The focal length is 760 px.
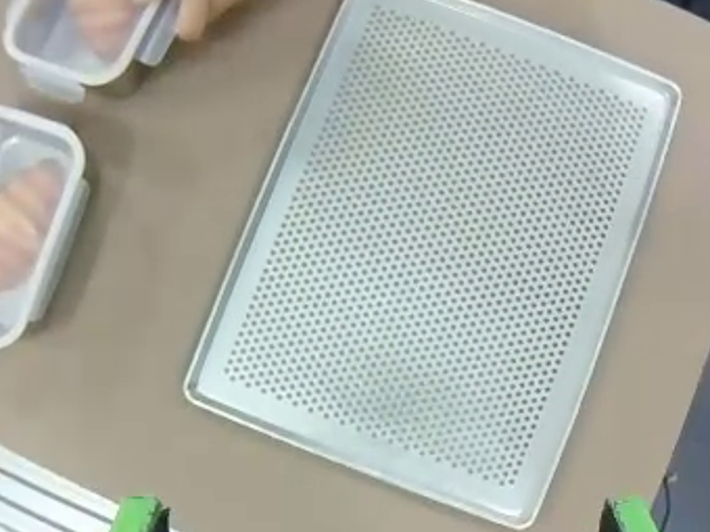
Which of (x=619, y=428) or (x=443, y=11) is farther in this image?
(x=443, y=11)

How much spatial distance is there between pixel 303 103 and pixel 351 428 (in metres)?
0.274

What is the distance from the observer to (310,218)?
62.6cm

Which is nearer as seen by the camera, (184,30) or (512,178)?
(184,30)

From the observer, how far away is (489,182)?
0.624 m

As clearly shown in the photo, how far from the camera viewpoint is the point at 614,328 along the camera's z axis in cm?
60.4

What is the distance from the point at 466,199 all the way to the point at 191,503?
34.4 centimetres

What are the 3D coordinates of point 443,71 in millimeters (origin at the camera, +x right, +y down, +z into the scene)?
(76, -168, 637)

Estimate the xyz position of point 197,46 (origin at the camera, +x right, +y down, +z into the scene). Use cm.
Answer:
(-14.2, -19.7, 65.1)

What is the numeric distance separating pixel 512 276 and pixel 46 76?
44.0cm

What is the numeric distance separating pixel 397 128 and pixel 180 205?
0.641 feet

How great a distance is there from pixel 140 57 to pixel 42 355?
0.888 feet

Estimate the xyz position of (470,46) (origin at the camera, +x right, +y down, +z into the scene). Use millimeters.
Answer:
(100, -192, 639)

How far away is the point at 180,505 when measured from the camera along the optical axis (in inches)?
23.77

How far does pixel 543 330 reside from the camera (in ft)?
1.990

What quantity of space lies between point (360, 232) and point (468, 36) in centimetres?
19.9

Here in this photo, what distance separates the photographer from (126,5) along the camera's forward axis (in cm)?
63.2

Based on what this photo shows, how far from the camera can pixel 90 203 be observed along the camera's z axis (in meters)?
0.638

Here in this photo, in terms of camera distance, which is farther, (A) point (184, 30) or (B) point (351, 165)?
(B) point (351, 165)

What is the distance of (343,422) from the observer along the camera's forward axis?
60.5 centimetres

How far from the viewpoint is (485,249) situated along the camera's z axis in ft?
2.025
